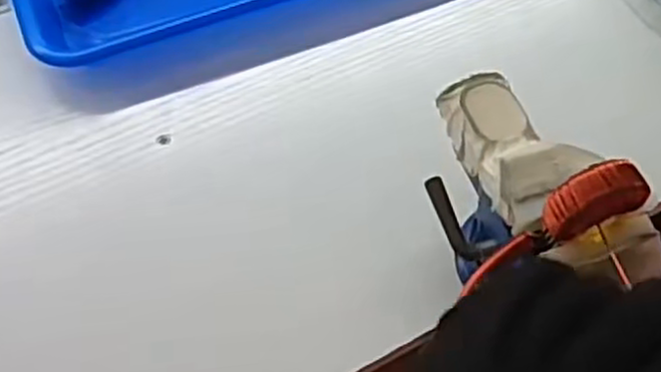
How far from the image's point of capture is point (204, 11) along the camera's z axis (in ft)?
1.605

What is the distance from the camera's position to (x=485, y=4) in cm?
48.4

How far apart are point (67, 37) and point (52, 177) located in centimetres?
10.0

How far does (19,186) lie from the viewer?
423 millimetres

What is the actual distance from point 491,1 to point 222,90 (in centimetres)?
18.9

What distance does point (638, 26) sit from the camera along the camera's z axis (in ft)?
1.571

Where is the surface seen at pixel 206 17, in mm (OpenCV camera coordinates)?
(-81, -113, 490)

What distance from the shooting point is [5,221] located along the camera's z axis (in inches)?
16.51

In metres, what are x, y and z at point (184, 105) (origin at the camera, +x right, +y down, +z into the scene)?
(-0.086, -0.050, 0.451)

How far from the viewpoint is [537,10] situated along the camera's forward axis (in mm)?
482

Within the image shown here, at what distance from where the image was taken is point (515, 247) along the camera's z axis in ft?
1.011

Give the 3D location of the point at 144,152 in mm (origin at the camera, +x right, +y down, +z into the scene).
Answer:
(-105, -21, 434)

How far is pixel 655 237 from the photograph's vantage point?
1.001ft

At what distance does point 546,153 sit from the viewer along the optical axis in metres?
0.329
